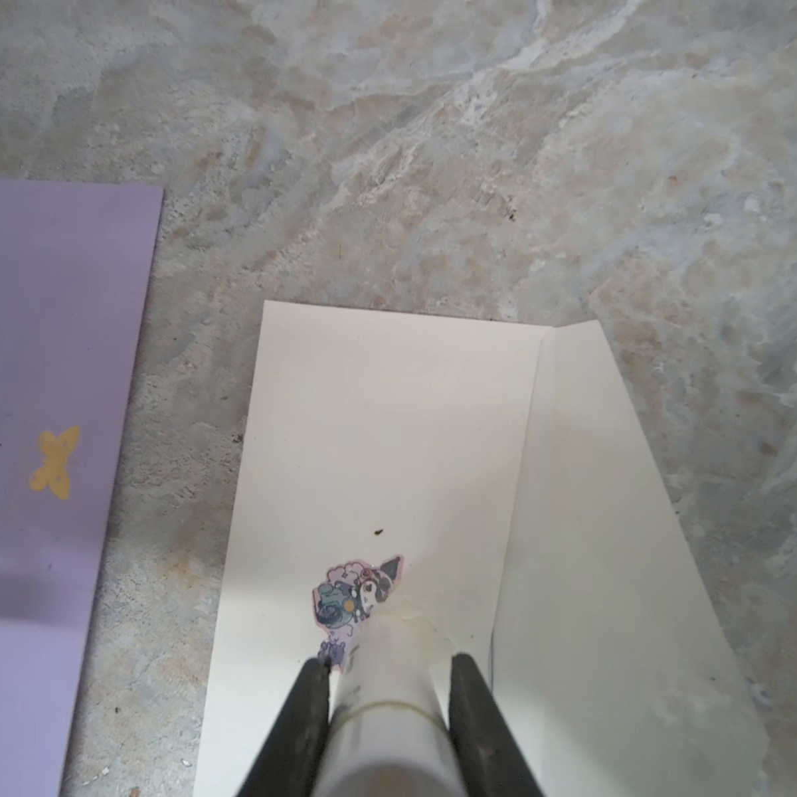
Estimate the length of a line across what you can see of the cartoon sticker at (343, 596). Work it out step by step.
True size ≈ 1.9 cm
Endpoints: (322, 582), (370, 613)
Size in the image = √((370 − 322)² + (613 − 582)²) = 57 px
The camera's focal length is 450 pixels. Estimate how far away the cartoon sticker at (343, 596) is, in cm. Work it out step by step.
Depth = focal length × true size / size in the image = 450 × 1.9 / 57 = 15.0 cm
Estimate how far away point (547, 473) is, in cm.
15.9
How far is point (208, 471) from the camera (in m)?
0.165
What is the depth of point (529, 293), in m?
0.172
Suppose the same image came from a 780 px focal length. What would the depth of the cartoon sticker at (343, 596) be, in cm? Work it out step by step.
Depth = focal length × true size / size in the image = 780 × 1.9 / 57 = 26.0 cm
